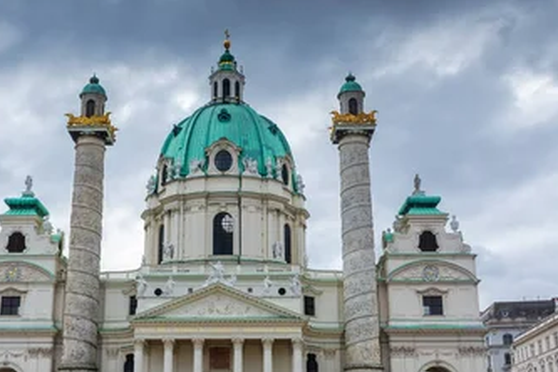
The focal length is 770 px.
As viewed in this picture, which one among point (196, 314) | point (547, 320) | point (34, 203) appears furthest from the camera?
point (547, 320)

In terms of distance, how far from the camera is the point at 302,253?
64.0m

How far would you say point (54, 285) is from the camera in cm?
5451

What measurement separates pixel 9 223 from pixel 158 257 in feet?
39.9

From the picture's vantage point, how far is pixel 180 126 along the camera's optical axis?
67.0 meters

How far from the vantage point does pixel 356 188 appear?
51.8m

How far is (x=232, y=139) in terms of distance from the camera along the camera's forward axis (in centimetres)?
6287

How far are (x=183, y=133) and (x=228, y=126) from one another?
14.2 ft

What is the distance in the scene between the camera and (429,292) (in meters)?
56.0

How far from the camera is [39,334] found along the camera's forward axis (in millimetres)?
52918

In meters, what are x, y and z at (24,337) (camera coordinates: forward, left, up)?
(53.03, 18.10, -10.76)

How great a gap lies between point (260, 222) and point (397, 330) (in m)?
13.8

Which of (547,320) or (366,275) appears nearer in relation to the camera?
(366,275)

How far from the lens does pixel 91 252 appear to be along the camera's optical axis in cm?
5119

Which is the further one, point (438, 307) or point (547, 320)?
point (547, 320)

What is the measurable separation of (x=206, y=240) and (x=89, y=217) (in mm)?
10783

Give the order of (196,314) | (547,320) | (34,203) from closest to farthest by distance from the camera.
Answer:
1. (196,314)
2. (34,203)
3. (547,320)

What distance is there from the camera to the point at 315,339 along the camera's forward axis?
180 ft

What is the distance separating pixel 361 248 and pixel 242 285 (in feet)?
30.8

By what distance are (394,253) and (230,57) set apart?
25757 mm

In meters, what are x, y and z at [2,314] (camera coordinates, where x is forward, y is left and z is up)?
(54.10, 20.04, -9.27)

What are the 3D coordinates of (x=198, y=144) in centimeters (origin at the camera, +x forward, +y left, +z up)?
(6361, 670, 340)
